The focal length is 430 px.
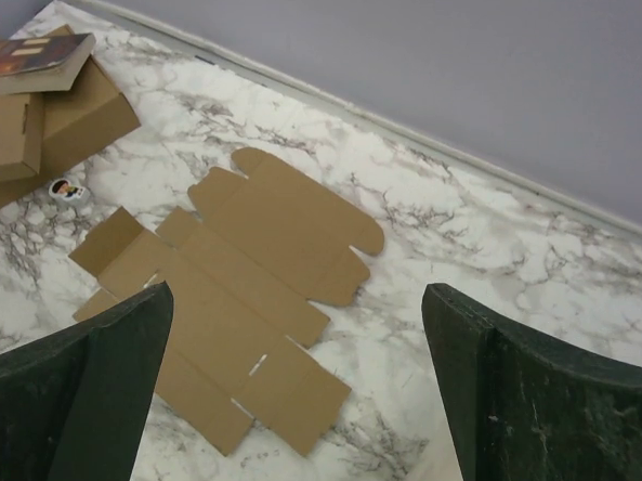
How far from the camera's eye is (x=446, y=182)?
0.588 m

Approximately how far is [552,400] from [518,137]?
551 millimetres

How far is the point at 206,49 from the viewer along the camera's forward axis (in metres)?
0.700

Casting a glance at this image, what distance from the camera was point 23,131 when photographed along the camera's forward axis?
0.517 metres

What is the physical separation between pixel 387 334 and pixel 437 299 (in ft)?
1.254

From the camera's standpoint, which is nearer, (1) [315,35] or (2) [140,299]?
(2) [140,299]

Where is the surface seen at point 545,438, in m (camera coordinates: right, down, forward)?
(0.039, 0.034, 0.074)

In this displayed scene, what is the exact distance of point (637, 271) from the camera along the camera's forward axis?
0.532 meters

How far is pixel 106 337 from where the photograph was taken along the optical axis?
0.100 m

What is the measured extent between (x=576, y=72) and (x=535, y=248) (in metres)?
0.213

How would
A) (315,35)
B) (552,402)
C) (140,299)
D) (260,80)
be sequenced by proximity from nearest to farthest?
(552,402) < (140,299) < (315,35) < (260,80)

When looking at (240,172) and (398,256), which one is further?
(240,172)

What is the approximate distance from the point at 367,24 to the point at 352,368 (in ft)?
1.369

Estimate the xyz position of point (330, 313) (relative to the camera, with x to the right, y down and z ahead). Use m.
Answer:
(0.012, 0.088, 0.517)

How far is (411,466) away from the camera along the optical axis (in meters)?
0.449

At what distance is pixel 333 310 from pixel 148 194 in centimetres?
30.2

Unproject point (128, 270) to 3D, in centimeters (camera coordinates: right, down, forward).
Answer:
(-24.7, 3.8, 54.1)

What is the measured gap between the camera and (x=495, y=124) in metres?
0.551

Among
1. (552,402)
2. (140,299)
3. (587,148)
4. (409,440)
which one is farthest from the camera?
(587,148)

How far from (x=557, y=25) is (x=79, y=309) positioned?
0.615m

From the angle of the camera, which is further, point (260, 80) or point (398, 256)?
point (260, 80)

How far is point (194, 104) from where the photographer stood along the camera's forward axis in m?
0.650

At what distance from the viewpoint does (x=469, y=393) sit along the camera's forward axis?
109mm
